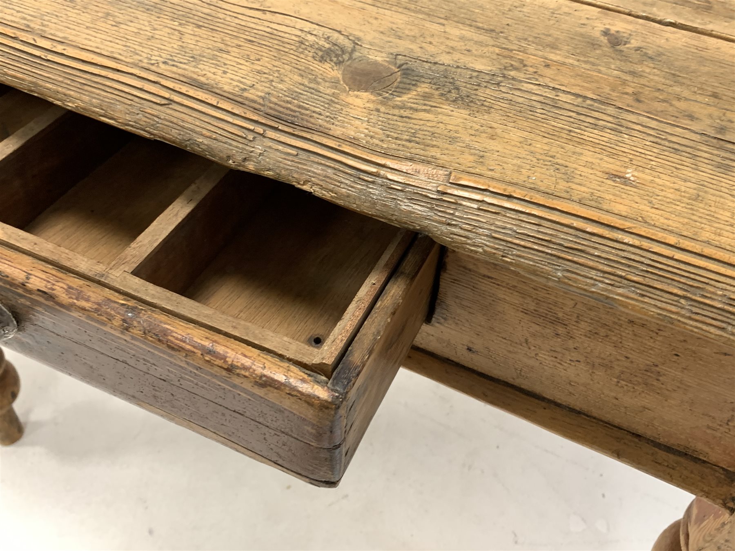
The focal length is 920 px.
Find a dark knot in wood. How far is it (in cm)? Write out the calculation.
Position in the image: (370, 75)
Edges: (341, 74), (400, 76)
Apparent span = √((400 − 341)² + (76 − 74)²) = 59 px
Actual span ≈ 4.3 cm
Depth = focal length × actual span / apparent span = 920 × 4.3 / 59 = 67.1 cm
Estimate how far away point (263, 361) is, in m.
0.604
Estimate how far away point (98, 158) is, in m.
0.854
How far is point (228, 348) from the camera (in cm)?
60.9
